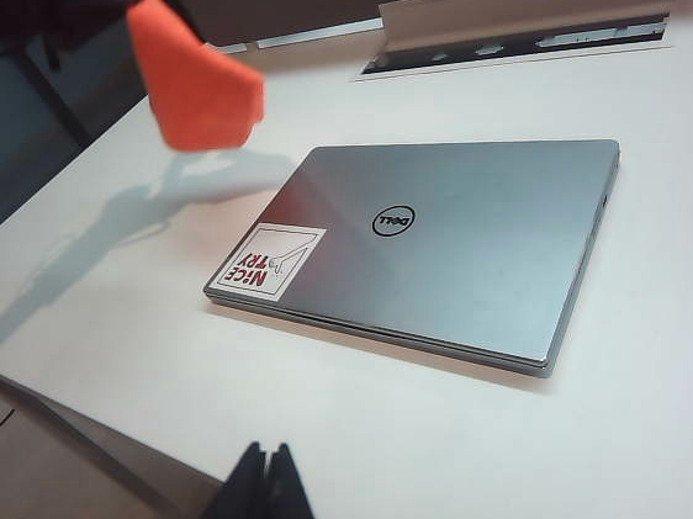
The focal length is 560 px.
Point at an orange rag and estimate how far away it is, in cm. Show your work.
Position in the image: (205, 94)
Edges: (133, 47), (248, 135)
Size in the image = √((248 − 133)² + (135 − 47)²) = 145 px
Physical size ≈ 14.0 cm
Distance from the camera = focal length × physical size / size in the image = 560 × 14.0 / 145 = 54.1 cm
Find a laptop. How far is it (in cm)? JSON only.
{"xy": [448, 250], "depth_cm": 45.1}
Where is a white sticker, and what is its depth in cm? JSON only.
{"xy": [270, 257], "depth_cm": 53.8}
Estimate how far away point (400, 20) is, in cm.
81.8
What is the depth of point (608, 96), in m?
0.55
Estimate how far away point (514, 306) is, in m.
0.39
